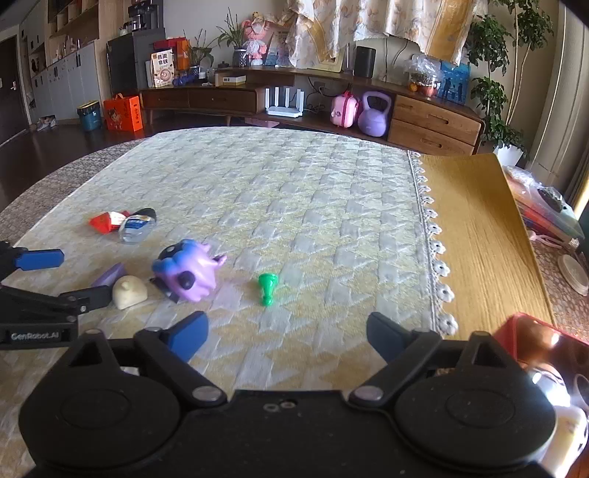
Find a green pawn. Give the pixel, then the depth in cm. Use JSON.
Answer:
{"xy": [267, 288], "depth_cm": 21.6}

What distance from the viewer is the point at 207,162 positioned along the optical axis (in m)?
0.396

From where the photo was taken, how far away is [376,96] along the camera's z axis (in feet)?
4.309

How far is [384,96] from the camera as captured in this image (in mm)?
1276

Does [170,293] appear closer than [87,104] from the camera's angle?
Yes

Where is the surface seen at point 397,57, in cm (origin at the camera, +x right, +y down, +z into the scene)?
(67.6, -121.9, 131.0)

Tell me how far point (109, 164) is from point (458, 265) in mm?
556

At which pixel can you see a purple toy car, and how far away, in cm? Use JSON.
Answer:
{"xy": [187, 274], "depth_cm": 17.9}

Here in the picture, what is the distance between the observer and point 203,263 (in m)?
0.191

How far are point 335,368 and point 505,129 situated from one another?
1.605 meters

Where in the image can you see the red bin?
(540,346)

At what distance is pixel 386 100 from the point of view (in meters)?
1.284

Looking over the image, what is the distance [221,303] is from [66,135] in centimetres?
330.6

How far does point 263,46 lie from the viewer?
1.522 m

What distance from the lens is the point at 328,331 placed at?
201mm

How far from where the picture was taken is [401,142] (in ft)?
4.445

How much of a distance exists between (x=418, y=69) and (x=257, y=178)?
1405 mm

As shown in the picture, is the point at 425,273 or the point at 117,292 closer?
the point at 117,292

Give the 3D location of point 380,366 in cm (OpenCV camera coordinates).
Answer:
(6.6, 8.4, 17.9)

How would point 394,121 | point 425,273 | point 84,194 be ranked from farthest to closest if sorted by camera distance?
point 394,121 → point 84,194 → point 425,273
